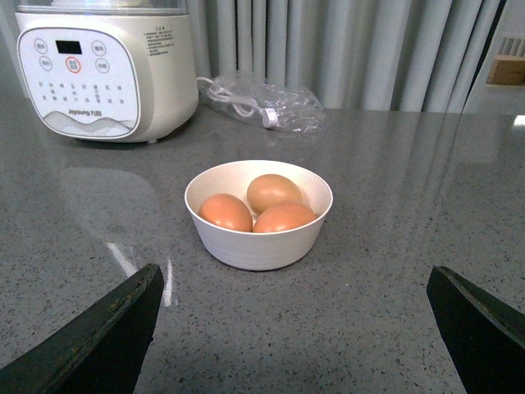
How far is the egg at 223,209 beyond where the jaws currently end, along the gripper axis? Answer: 14.0 cm
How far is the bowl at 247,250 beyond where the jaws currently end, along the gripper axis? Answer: 10.8 cm
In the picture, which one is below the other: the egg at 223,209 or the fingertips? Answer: the fingertips
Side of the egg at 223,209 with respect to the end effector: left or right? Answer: left
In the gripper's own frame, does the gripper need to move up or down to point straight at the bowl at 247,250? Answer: down
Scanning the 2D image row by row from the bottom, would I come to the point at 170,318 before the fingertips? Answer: yes
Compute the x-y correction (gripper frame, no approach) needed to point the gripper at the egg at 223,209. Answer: 3.9 cm left, 6.3 cm down
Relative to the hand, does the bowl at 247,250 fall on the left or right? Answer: left
